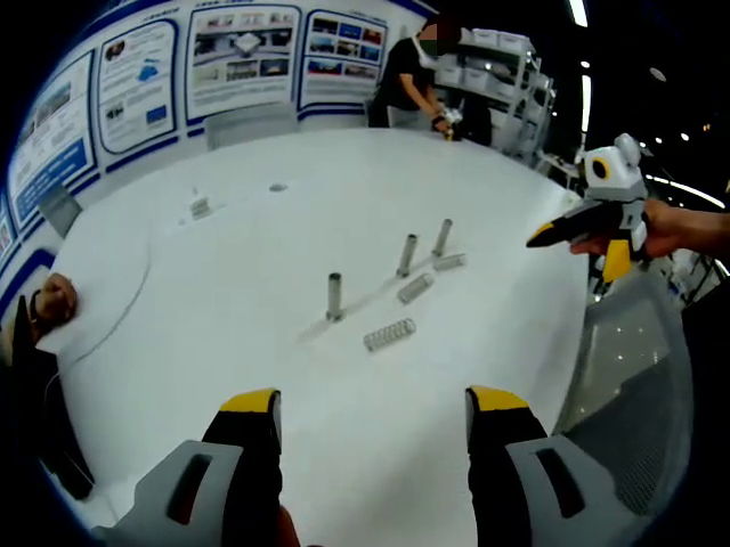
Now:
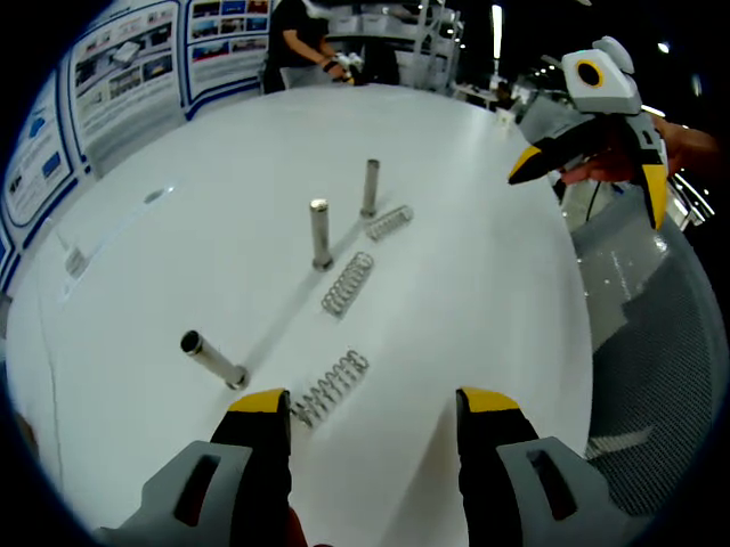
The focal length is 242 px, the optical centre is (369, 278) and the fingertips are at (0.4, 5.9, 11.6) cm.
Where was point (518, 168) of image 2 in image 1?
[534, 237]
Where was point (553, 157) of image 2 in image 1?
[564, 232]
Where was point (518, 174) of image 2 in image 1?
[533, 241]
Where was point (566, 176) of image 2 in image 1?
[573, 248]
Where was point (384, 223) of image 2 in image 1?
[445, 263]
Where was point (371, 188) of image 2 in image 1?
[443, 237]
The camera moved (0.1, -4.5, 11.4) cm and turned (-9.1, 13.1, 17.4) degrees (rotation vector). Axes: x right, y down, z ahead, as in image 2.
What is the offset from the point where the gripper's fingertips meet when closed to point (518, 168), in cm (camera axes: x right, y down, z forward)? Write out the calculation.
Same point in image 1: (534, 237)
Lens distortion: too large to triangulate
Estimated depth ≈ 17.1 cm
Right of the camera ≈ 13.4 cm
Down from the camera ≈ -10.0 cm
From the fingertips = (right, down, depth) - fingertips = (13.4, -10.0, 17.1) - (0.4, 5.9, 11.6) = (13.0, -15.9, 5.5) cm
Between the fingers? no
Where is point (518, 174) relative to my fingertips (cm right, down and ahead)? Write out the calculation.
Same point in image 1: (533, 241)
Lens distortion: too large to triangulate
Estimated depth ≈ 17.3 cm
Right of the camera ≈ 13.4 cm
Down from the camera ≈ -9.3 cm
From the fingertips = (right, down, depth) - fingertips = (13.4, -9.3, 17.3) - (0.4, 5.9, 11.6) = (13.0, -15.2, 5.7) cm
Between the fingers? no
